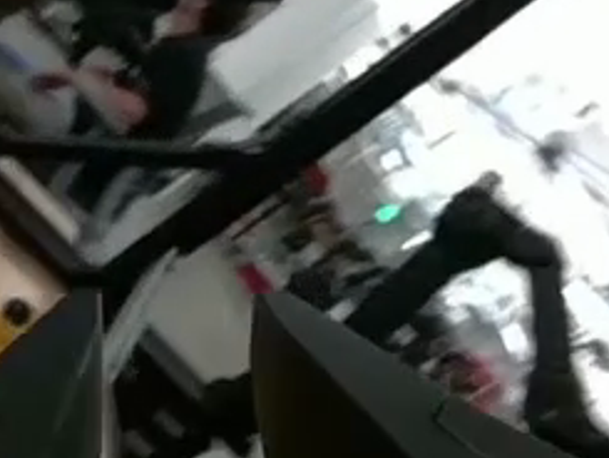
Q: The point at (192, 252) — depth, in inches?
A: 32.7 in
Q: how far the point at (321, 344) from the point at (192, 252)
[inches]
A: 29.5 in
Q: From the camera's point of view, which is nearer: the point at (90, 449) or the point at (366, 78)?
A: the point at (90, 449)
